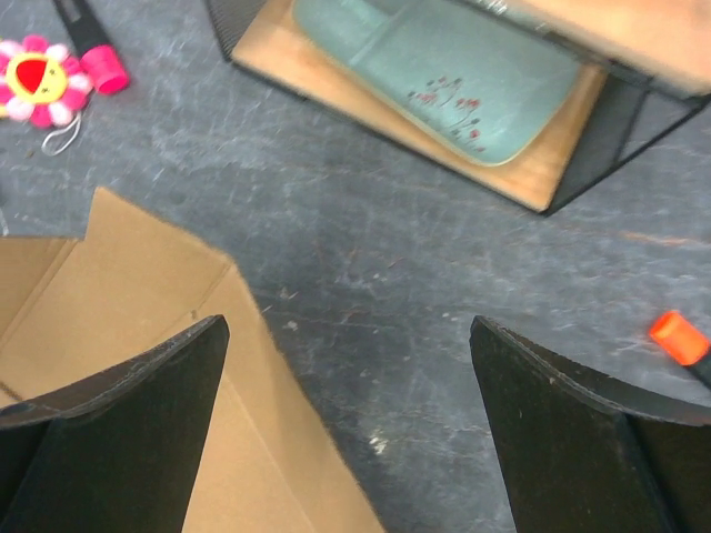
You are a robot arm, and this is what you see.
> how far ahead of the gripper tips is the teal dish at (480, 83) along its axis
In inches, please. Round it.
~10 in
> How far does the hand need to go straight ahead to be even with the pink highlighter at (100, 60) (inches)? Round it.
~11 in
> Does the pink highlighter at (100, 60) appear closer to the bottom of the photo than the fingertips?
no
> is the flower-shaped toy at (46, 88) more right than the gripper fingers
no
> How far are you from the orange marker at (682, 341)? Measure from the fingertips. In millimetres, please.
~300 mm
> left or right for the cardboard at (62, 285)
left
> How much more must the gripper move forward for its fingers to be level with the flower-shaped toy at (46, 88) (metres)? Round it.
~0.25 m
